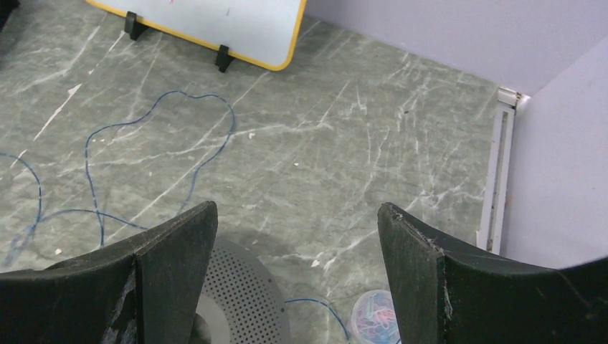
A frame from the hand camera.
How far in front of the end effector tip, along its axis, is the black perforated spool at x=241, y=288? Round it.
around 1 in

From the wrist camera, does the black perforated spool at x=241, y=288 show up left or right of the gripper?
left

